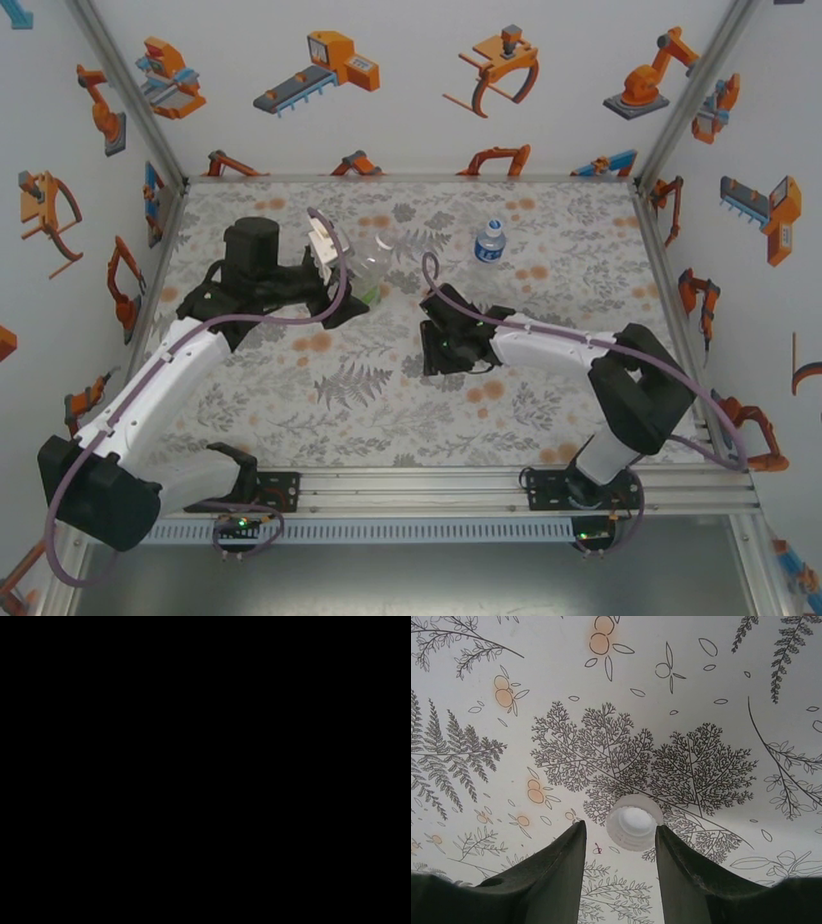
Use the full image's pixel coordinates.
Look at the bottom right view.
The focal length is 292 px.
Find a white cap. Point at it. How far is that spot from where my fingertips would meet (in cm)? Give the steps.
Where the fingertips would meet: at (620, 829), depth ≈ 14.9 cm
White cap: at (635, 822), depth ≈ 16.2 cm
Ahead = object depth - fingertip depth = 16.2 - 14.9 = 1.3 cm
Right of the fingertips ≈ 0.8 cm
Down from the fingertips ≈ -0.2 cm
Total distance = √(ahead² + right² + down²) = √(1.3² + 0.8² + (-0.2)²) = 1.5 cm
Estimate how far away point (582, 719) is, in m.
0.151
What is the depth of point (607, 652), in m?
0.133
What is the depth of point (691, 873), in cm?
8.3
